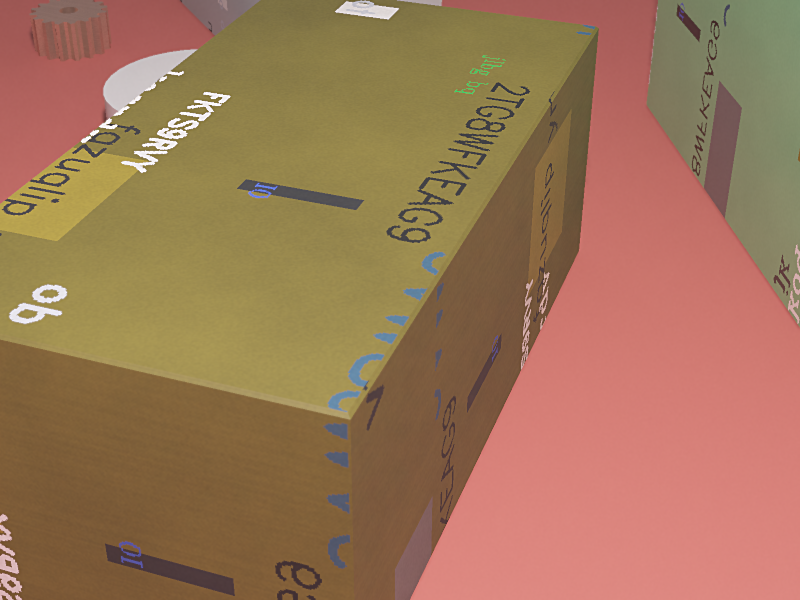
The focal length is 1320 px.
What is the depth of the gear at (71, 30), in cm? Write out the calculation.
True span ≈ 3.1 cm
Opposite edges: (32, 30), (109, 30)
Span in the image = 109 − 32 = 77 px
Depth = focal length × true span / span in the image = 1320 × 3.1 / 77 = 53.1 cm
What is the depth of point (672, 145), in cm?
48.9
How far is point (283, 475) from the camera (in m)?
0.242
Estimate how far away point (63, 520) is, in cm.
27.1
